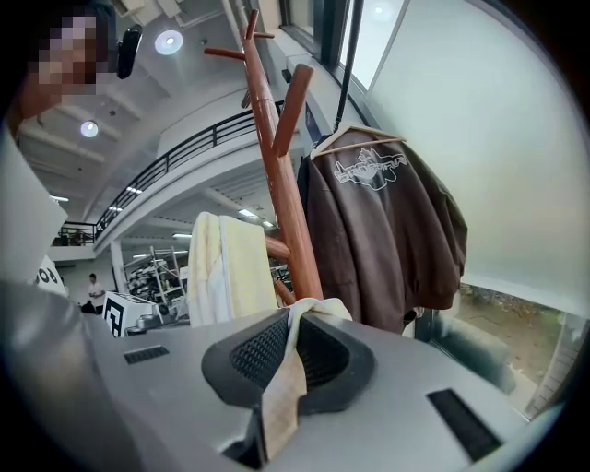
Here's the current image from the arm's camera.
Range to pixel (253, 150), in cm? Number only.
180.9
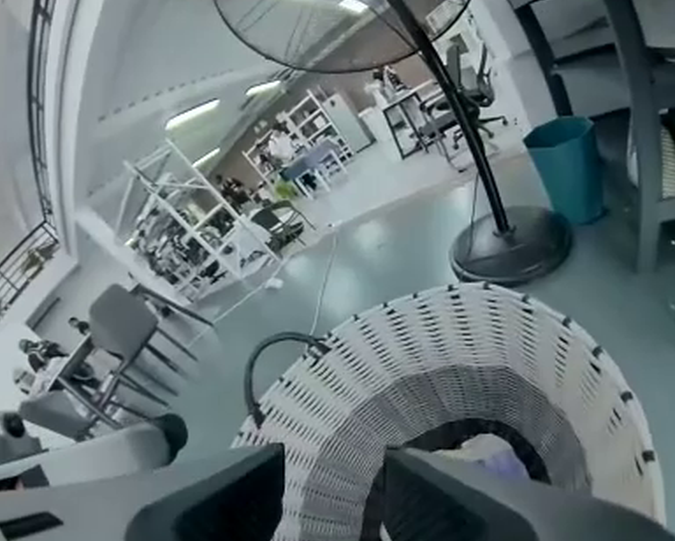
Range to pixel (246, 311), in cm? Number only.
189.5
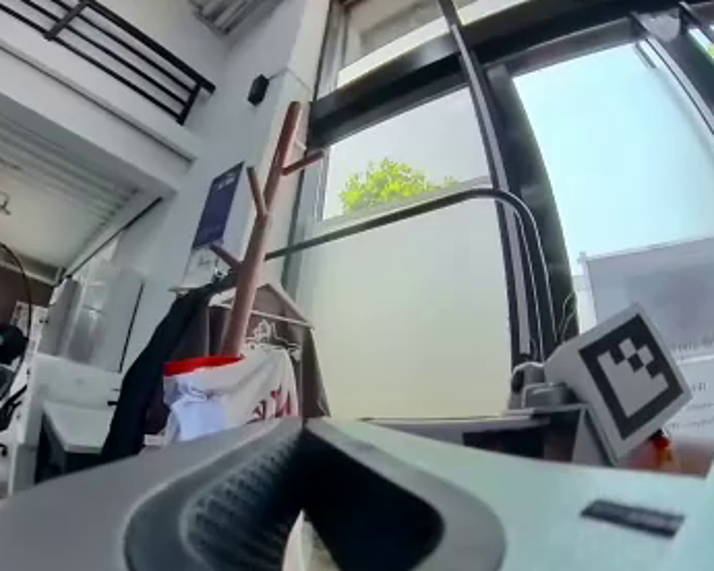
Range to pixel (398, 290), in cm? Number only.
118.3
